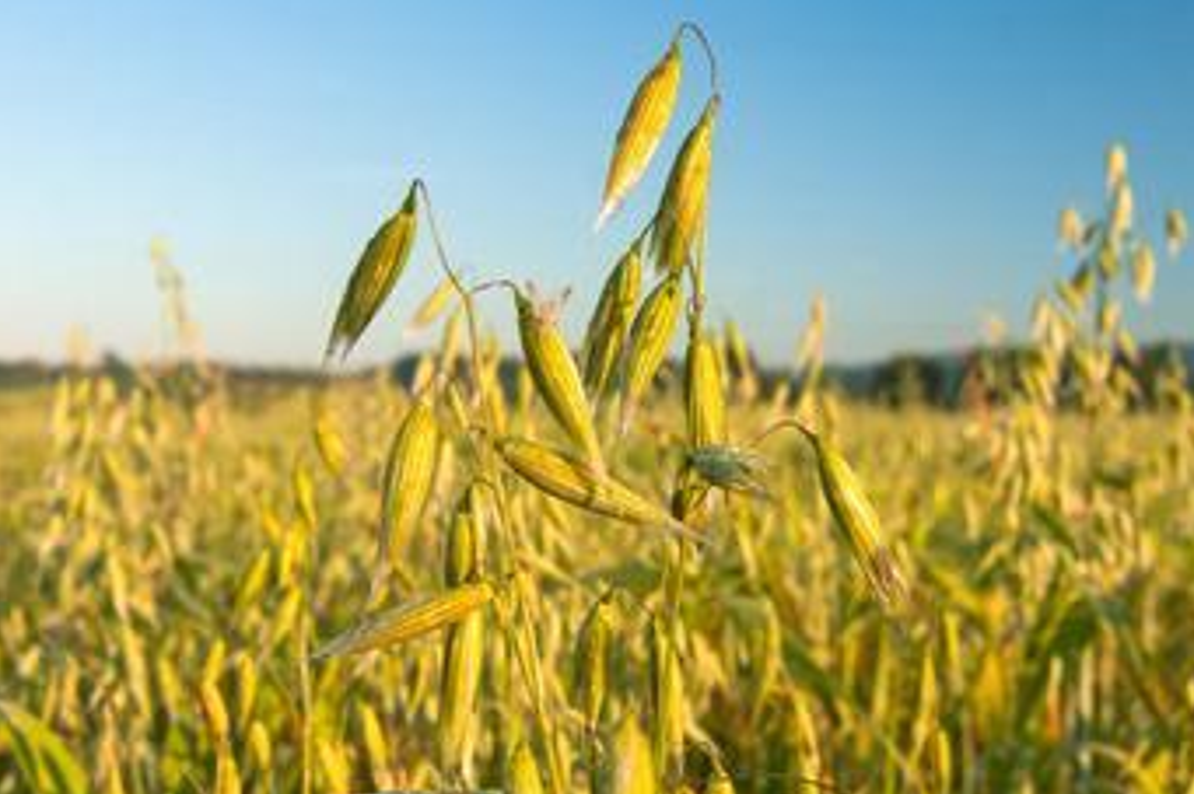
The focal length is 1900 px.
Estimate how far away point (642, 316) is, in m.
0.218
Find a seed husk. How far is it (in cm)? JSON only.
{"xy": [642, 131], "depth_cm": 22.2}
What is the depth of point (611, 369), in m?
0.220
